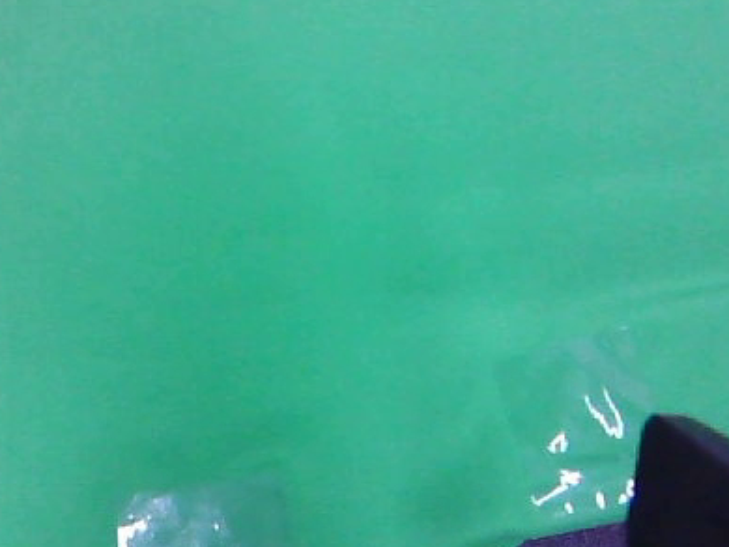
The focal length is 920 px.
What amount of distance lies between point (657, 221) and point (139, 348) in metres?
0.22

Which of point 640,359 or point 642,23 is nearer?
point 640,359

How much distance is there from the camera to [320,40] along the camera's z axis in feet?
1.34

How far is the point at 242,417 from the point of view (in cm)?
34.2

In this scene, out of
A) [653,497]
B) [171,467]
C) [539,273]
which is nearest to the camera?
[653,497]

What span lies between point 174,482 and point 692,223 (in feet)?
0.77

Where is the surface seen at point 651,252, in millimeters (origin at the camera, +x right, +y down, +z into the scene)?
(116, -9, 392)

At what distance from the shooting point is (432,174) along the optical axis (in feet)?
1.28

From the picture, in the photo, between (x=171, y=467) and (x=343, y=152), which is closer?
(x=171, y=467)

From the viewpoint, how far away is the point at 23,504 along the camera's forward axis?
1.047ft

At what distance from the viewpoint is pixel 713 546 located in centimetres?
10.9

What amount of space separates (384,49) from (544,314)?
0.448 ft

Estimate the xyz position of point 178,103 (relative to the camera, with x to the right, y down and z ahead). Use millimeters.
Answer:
(-79, -73, 388)

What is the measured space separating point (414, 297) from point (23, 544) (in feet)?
0.56

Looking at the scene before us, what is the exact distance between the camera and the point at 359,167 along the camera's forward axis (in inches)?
15.29

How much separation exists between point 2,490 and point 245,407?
0.09m

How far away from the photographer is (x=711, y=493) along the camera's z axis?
0.11 meters

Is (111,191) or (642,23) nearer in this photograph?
(111,191)

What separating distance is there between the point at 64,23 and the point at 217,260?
0.13 meters

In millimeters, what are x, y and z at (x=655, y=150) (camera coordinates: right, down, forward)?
(123, -53, 411)

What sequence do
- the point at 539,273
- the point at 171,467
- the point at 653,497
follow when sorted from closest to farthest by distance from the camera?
the point at 653,497
the point at 171,467
the point at 539,273

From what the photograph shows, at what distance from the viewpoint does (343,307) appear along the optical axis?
14.34 inches

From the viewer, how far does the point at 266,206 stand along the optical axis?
0.38 metres
